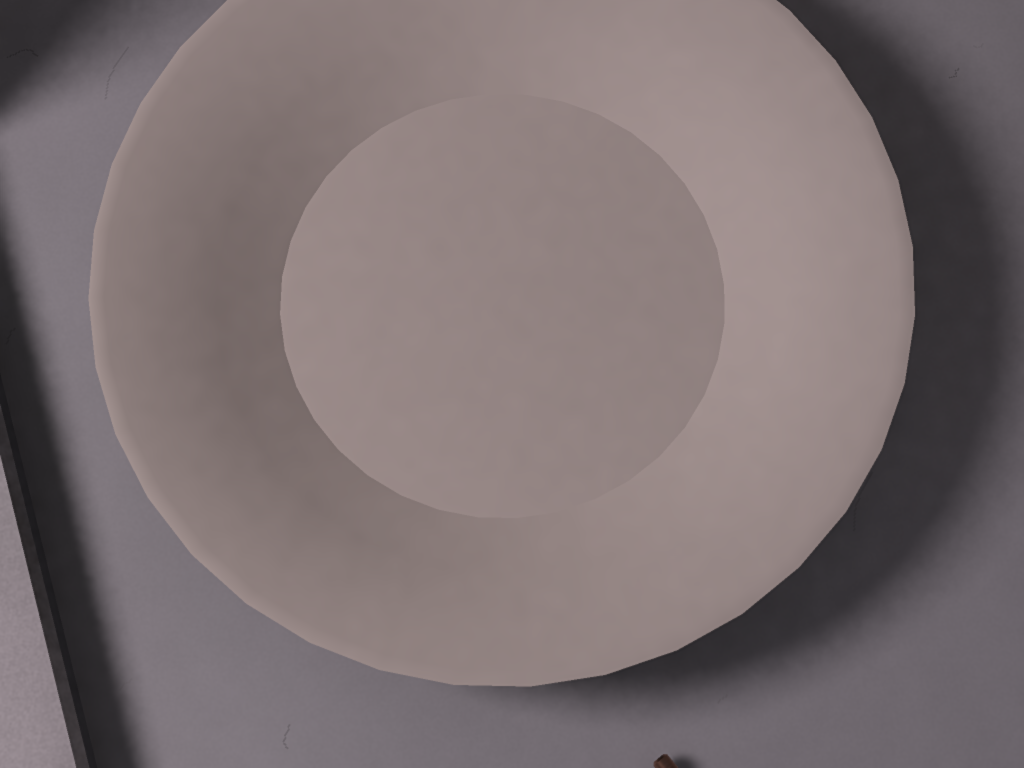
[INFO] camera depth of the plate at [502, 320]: 16 inches
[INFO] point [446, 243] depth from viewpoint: 16 inches
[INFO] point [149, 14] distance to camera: 17 inches
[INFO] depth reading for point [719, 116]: 16 inches
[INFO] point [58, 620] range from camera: 15 inches
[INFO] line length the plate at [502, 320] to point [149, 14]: 4 inches
